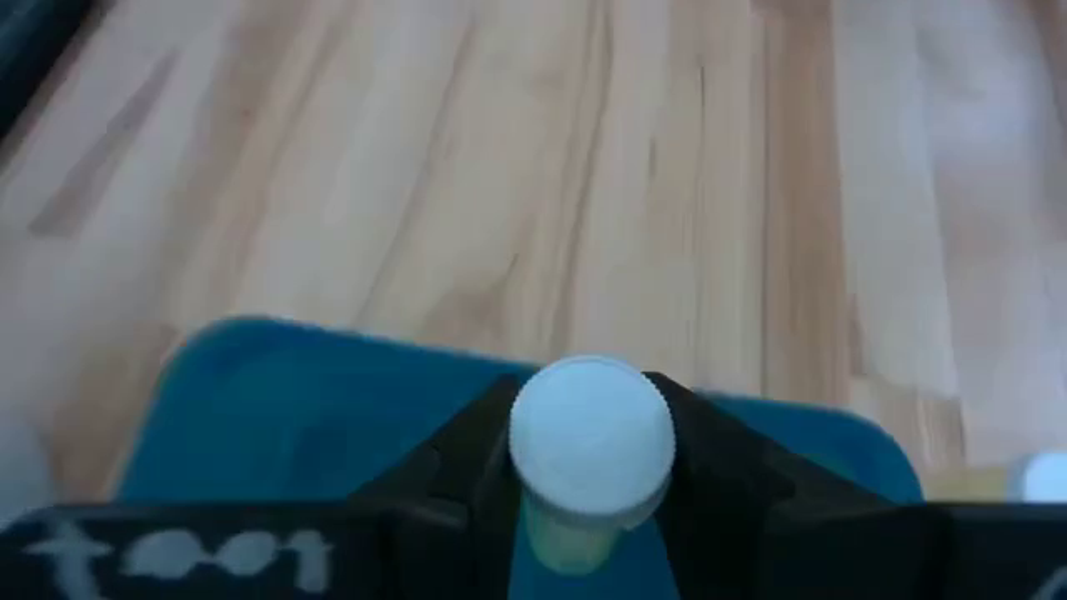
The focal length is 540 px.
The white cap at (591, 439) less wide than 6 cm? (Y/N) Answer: Y
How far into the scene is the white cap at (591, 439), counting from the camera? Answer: I'd estimate 8.1 cm.
